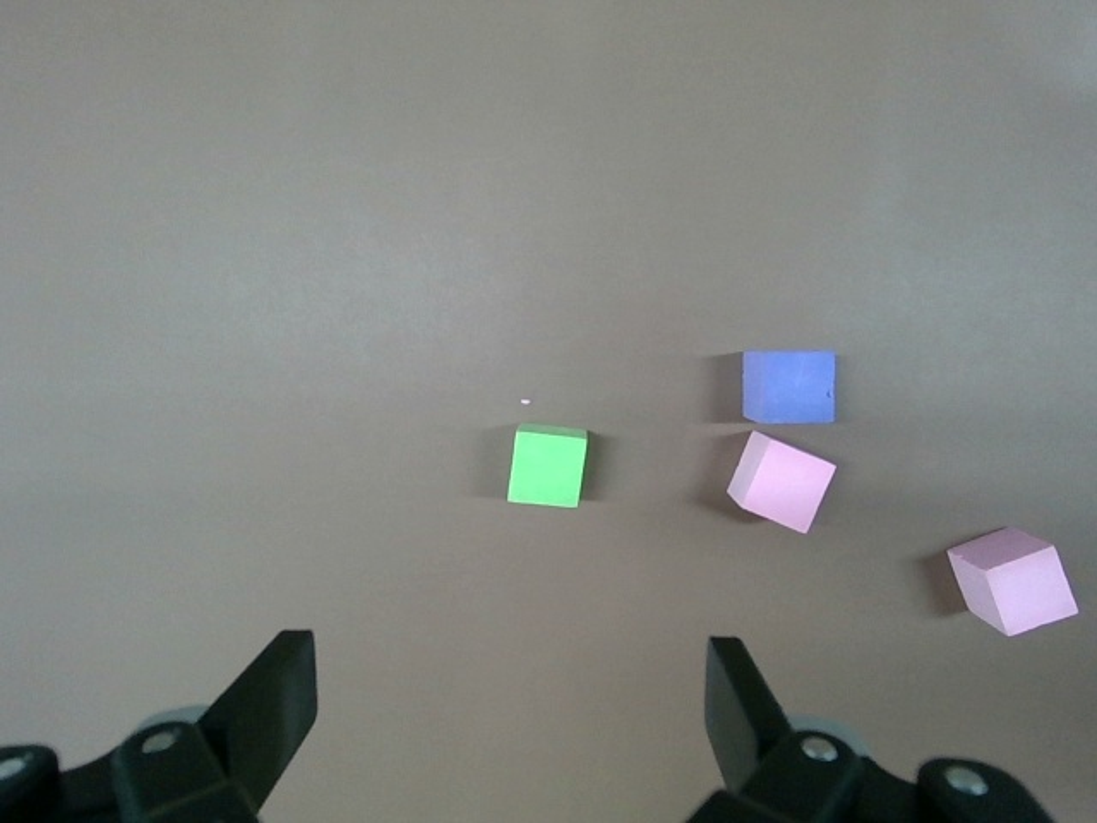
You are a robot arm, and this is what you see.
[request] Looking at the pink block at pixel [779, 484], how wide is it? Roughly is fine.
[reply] Best guess: 7 cm.
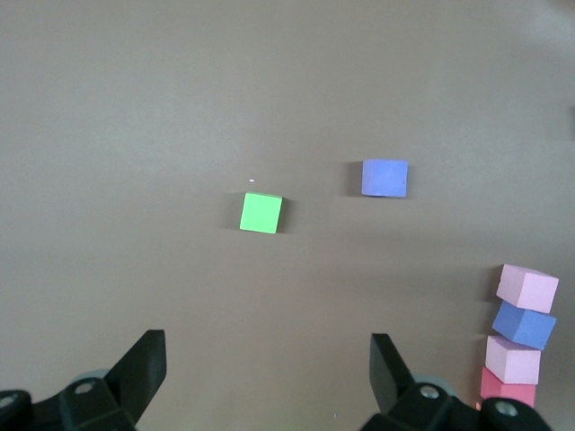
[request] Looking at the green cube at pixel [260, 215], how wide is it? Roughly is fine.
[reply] Best guess: 6 cm.
